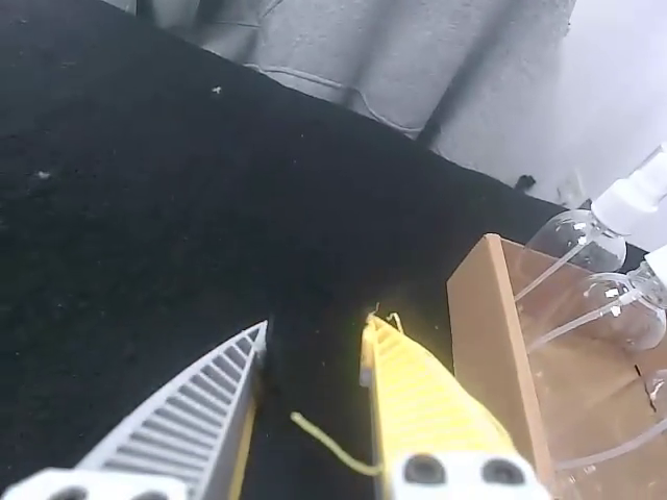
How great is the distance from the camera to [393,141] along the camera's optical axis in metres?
0.416

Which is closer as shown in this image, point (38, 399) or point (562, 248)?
point (38, 399)

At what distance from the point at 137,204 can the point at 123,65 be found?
14.2 centimetres

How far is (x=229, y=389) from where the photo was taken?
10.0 centimetres

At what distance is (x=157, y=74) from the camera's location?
0.352 metres

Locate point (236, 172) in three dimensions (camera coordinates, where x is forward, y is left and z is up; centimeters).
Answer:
(31.2, 5.7, 4.7)

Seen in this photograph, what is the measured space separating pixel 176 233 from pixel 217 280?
0.121ft

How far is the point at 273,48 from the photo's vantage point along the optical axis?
56.6 cm

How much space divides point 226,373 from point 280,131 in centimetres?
28.2

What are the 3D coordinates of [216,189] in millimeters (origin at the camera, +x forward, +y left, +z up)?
(295, 66, 34)

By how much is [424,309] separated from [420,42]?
365 mm

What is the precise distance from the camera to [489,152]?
59.8 cm

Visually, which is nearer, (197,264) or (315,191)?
(197,264)

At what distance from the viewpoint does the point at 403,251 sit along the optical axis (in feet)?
1.052

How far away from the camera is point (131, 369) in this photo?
7.97 inches

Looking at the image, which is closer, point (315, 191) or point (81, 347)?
point (81, 347)

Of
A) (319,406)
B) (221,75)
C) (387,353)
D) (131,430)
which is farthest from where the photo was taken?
(221,75)

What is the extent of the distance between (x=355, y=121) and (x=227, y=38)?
0.253 m

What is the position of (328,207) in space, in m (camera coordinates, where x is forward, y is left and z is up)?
(0.323, -0.004, 0.025)

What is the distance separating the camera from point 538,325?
304 millimetres

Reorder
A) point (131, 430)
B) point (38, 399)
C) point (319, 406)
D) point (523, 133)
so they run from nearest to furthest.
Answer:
point (131, 430) < point (38, 399) < point (319, 406) < point (523, 133)

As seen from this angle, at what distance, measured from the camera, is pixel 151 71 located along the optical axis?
1.157 feet

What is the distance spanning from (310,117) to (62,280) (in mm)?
239
